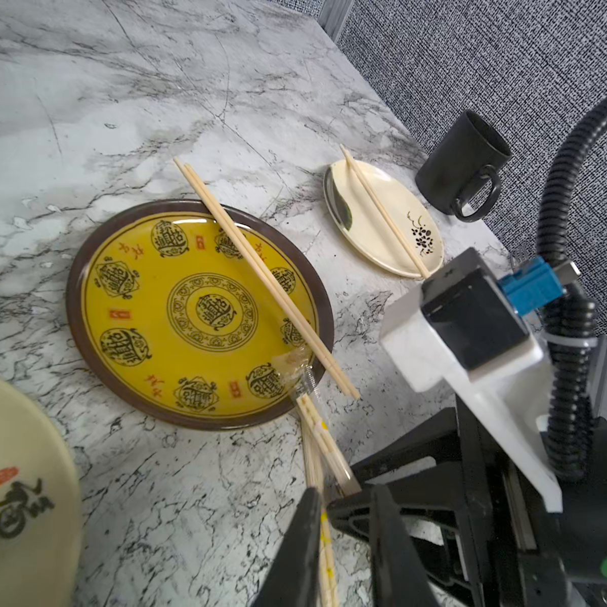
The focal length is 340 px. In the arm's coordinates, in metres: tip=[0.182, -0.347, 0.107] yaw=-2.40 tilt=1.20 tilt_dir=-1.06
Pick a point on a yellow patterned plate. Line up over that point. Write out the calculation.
Yellow patterned plate: at (181, 327)
Where the gripper would land: (237, 540)
Error right in the picture ≈ -0.052 m
Error up in the picture ≈ 0.093 m
Picture right, in the arm's axes = (cos(yaw), sin(yaw)) = (cos(-2.40), sin(-2.40)) = (-0.737, -0.675)
Picture up, in the arm's axes = (-sin(yaw), cos(yaw)) = (0.675, -0.737)
Move = error right × picture right + error up × picture up = -0.052 × (-0.737, -0.675) + 0.093 × (0.675, -0.737) = (0.101, -0.033) m
Target = tip + move = (0.182, -0.347) + (0.101, -0.033) = (0.283, -0.380) m
Distance to move = √(0.101² + (-0.033)²) = 0.106 m
Lined up before moving (within 0.02 m)? 0.106 ≥ 0.02, so no
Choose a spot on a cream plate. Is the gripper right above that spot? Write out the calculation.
Cream plate: at (370, 234)
Where the gripper would land: (237, 540)
Error right in the picture ≈ 0.086 m
Error up in the picture ≈ 0.243 m
Picture right, in the arm's axes = (cos(yaw), sin(yaw)) = (cos(-2.40), sin(-2.40)) = (-0.737, -0.675)
Picture up, in the arm's axes = (-sin(yaw), cos(yaw)) = (0.675, -0.737)
Move = error right × picture right + error up × picture up = 0.086 × (-0.737, -0.675) + 0.243 × (0.675, -0.737) = (0.101, -0.237) m
Target = tip + move = (0.182, -0.347) + (0.101, -0.237) = (0.283, -0.584) m
Distance to move = √(0.101² + (-0.237)²) = 0.258 m
Lined up (within 0.02 m)? 0.258 ≥ 0.02, so no
